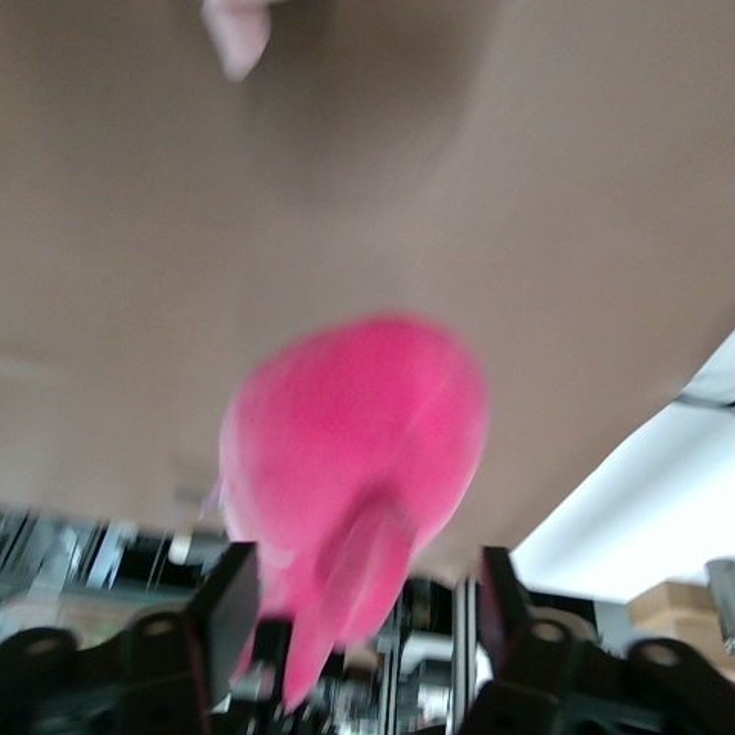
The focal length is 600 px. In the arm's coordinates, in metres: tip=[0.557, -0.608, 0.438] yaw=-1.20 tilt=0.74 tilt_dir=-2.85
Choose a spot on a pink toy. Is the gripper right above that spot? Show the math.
Pink toy: pixel (356, 435)
Spot straight below the gripper: (426, 43)
Offset right in the image ≈ -0.020 m
Offset up in the image ≈ -0.063 m
Image right, in the arm's axes = (cos(yaw), sin(yaw)) = (cos(-1.20), sin(-1.20)) = (0.362, -0.932)
Image up, in the arm's axes = (-sin(yaw), cos(yaw)) = (0.932, 0.362)
Move = offset right · image right + offset up · image up = -0.020 · (0.362, -0.932) + (-0.063) · (0.932, 0.362) = (-0.066, -0.004) m
Goal = tip + move = (0.557, -0.608) + (-0.066, -0.004) = (0.491, -0.612) m
Distance to move = √((-0.066)² + (-0.004)²) = 0.066 m
Lined up (within 0.02 m)? 0.066 ≥ 0.02, so no
